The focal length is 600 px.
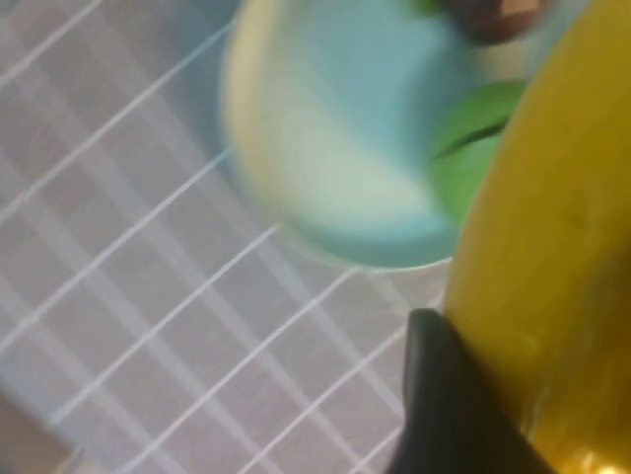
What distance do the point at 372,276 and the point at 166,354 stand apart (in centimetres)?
12.4

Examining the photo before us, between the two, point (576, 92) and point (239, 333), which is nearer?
point (576, 92)

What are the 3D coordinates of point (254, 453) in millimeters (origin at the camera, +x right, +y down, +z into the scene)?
(-34, 119, 351)

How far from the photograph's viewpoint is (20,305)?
0.319 meters

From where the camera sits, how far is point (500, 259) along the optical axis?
8.3cm

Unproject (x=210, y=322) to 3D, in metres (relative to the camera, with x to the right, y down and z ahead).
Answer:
(-0.058, 0.041, 0.335)

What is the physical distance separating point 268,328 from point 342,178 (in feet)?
0.311

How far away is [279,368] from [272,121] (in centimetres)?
13.9

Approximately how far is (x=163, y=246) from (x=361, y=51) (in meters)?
0.147

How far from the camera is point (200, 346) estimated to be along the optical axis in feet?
1.105

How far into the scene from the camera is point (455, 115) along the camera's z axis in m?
0.294

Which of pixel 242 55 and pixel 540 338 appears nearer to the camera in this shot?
pixel 540 338

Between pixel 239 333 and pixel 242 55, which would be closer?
pixel 242 55

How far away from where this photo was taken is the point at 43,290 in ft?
1.049

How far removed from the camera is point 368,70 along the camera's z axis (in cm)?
31.7

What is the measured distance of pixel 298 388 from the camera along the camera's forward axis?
1.144ft

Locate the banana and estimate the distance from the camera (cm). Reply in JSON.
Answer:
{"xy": [557, 217], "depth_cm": 7.6}

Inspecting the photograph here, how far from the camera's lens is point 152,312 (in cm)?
33.0
